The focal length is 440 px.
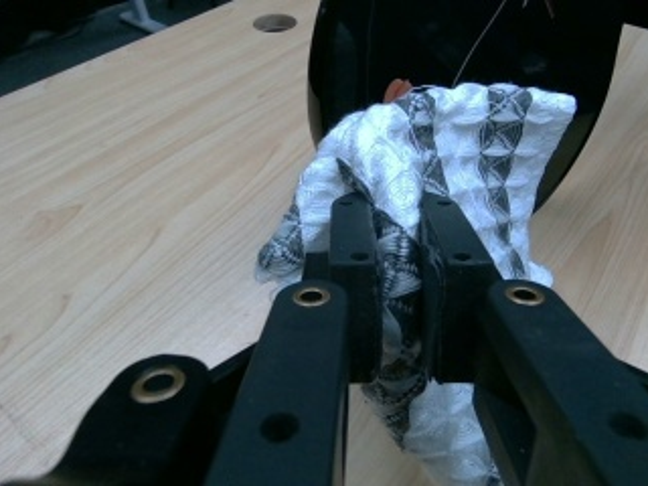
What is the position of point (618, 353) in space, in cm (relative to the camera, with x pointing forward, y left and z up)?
(21.9, -15.6, -5.9)

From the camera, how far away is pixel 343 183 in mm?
115

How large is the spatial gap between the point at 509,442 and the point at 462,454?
44 mm

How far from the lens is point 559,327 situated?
0.207 ft

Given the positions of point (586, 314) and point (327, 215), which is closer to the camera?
point (327, 215)

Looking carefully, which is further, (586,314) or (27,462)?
(586,314)

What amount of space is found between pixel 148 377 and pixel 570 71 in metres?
0.24

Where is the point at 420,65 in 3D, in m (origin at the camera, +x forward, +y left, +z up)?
(0.196, -0.044, 0.080)

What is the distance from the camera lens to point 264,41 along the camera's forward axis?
18.44 inches

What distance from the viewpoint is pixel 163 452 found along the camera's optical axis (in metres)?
0.05

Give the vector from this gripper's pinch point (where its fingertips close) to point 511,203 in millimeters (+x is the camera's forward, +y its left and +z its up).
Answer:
(20, -42, 7)

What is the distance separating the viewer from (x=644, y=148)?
0.33 metres

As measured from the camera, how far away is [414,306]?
9.7 centimetres

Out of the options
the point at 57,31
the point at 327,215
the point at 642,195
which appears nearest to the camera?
the point at 327,215

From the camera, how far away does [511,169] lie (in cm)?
12.2

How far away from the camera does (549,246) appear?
269 mm

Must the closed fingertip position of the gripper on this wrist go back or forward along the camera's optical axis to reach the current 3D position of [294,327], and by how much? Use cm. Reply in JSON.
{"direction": "back", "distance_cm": 4.0}

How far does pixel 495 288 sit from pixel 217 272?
8.51 inches

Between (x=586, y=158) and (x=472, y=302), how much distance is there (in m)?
0.31

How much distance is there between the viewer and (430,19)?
18.8 cm

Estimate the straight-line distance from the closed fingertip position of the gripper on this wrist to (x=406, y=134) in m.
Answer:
0.03

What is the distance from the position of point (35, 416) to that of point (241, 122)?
0.25 metres

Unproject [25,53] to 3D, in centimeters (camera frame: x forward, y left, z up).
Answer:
(181.6, 116.5, 74.3)

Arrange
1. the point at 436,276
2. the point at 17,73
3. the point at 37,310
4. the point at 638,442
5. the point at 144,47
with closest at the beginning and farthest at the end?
the point at 638,442 → the point at 436,276 → the point at 37,310 → the point at 144,47 → the point at 17,73

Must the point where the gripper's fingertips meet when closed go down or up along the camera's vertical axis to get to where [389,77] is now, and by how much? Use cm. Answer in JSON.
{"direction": "up", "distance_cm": 6.9}

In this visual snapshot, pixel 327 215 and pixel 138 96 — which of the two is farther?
pixel 138 96

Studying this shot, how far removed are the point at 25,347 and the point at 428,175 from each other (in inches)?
9.26
